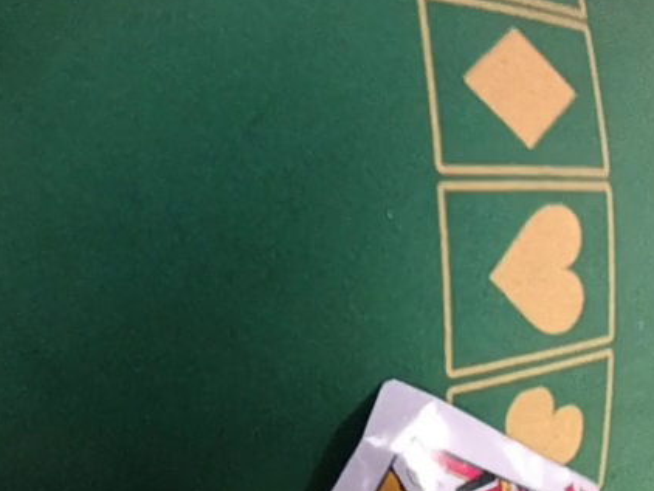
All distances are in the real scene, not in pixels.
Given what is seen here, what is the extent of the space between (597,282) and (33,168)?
134 millimetres

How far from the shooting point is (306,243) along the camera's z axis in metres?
0.10

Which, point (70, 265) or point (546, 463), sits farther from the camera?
point (546, 463)

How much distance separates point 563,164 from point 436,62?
0.04m

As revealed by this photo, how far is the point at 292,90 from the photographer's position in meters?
0.10

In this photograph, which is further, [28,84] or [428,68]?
[428,68]

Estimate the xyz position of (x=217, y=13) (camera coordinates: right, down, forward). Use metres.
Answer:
(-0.021, -0.046, 0.097)

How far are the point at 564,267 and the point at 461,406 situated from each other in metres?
0.04

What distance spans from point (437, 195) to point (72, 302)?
7.7 centimetres

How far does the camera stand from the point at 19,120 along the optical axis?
0.280 feet

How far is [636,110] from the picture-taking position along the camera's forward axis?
134 millimetres

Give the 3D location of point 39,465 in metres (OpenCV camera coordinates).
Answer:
(-0.056, 0.042, 0.086)

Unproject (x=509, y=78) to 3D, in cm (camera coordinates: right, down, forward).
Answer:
(4.4, -4.1, 11.8)

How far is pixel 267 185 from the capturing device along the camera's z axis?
0.10 meters

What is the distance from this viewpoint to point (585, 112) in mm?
126

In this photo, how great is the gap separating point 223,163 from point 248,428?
0.05 metres

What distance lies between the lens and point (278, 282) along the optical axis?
101 millimetres

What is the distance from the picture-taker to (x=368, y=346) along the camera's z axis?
10.7 cm

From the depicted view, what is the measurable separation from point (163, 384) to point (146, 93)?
5.5 centimetres

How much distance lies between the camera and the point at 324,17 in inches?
4.09

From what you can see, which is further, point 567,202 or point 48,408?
point 567,202
